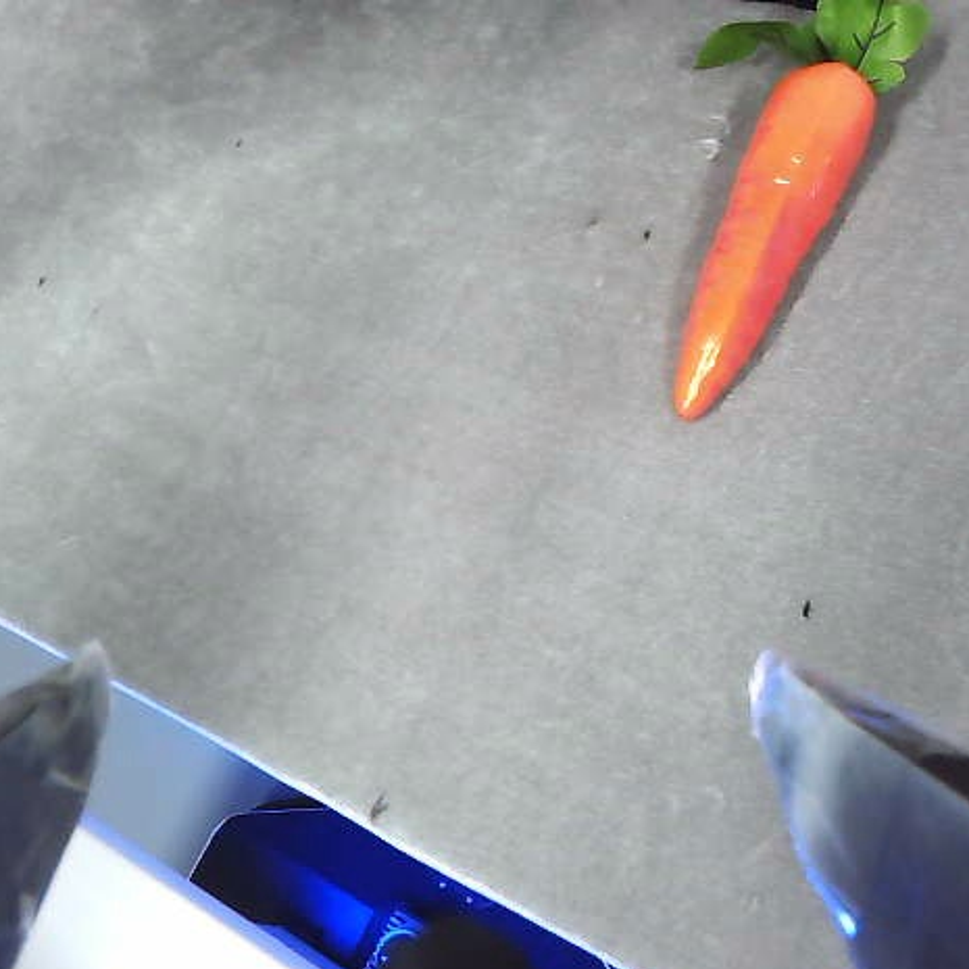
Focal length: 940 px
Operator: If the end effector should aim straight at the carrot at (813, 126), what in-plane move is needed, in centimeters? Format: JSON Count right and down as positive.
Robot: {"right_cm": 13.5, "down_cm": -7.4}
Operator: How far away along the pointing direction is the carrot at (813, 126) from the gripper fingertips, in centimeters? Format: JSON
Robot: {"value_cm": 24.8}
